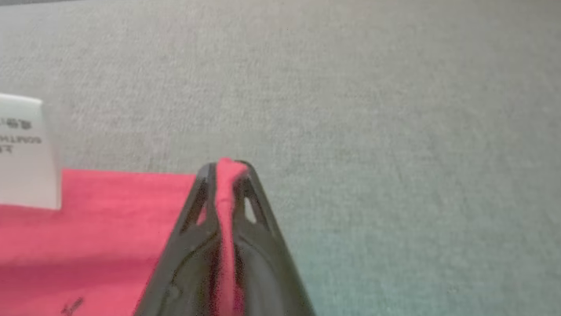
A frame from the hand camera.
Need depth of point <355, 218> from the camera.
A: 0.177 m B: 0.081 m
A
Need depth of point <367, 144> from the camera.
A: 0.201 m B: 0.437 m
A
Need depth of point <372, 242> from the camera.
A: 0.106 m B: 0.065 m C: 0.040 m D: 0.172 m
D
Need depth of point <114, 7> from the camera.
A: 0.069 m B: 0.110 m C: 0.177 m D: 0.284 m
D
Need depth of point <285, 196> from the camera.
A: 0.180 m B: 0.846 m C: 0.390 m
A
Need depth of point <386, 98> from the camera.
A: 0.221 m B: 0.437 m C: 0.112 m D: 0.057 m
A
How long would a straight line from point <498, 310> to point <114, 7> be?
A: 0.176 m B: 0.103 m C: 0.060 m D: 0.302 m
D
